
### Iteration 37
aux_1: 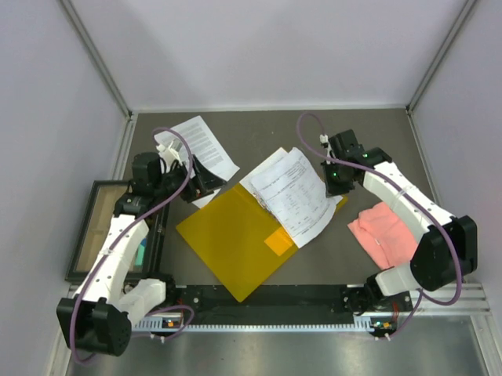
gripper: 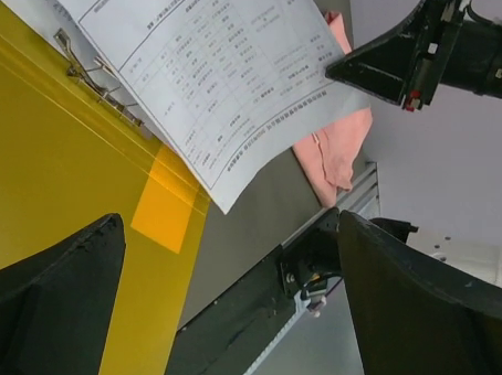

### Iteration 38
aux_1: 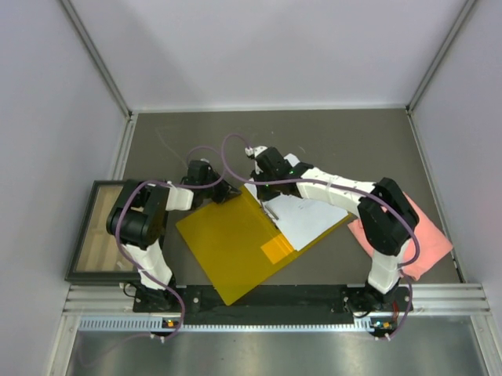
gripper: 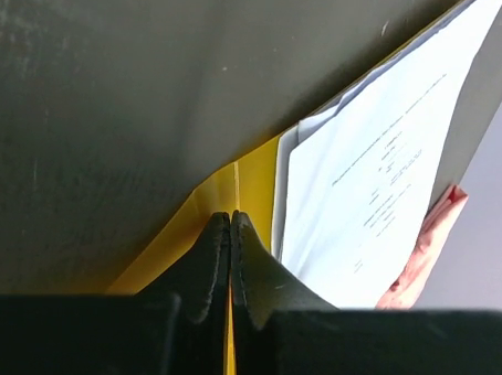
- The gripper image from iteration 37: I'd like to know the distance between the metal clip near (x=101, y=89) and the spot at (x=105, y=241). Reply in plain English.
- The real-world distance between the metal clip near (x=101, y=89) and the spot at (x=105, y=241) is approximately 9.9 inches.
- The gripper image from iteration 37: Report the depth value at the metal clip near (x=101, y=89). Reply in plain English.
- The camera sees the metal clip near (x=101, y=89) at a depth of 13.6 inches.
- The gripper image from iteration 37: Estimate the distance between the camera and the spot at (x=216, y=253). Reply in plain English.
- The estimated depth of the spot at (x=216, y=253) from the camera is 19.4 inches.
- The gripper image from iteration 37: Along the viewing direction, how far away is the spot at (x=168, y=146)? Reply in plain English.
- The camera sees the spot at (x=168, y=146) at a depth of 16.4 inches.
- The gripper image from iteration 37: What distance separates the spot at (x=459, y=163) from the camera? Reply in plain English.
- Looking through the camera, the spot at (x=459, y=163) is about 32.4 inches away.
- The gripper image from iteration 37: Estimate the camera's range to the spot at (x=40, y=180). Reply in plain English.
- The depth of the spot at (x=40, y=180) is 12.1 inches.
